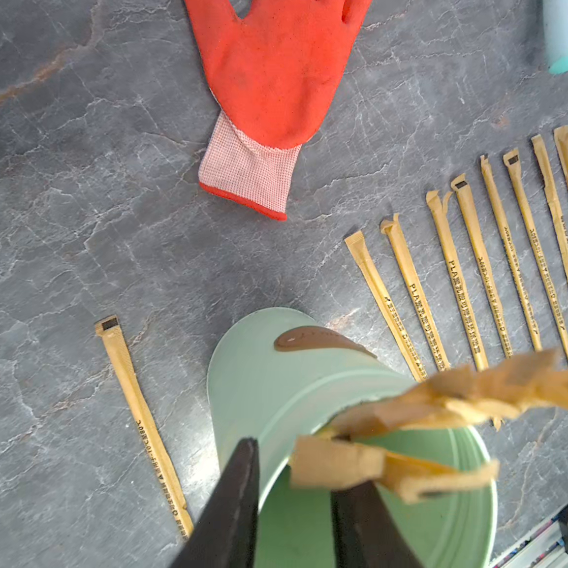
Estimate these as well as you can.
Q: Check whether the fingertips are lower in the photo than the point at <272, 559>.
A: No
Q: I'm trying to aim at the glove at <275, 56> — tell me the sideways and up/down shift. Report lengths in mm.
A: Left 9mm, up 108mm
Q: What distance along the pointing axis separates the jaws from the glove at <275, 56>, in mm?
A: 215mm
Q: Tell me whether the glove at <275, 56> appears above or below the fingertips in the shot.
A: Above
